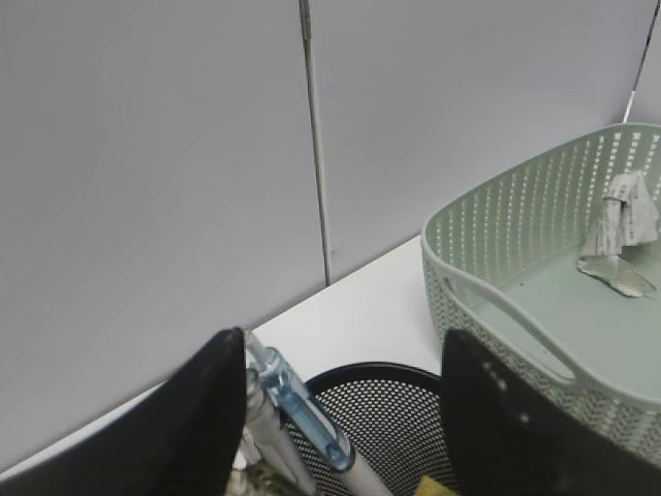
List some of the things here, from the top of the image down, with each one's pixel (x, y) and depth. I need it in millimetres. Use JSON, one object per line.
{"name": "crumpled plastic wrapper", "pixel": [628, 216], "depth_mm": 329}
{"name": "green plastic basket", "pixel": [500, 258], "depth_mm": 336}
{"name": "black mesh pen holder", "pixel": [390, 412], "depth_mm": 185}
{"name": "clear plastic pen", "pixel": [272, 439], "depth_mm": 162}

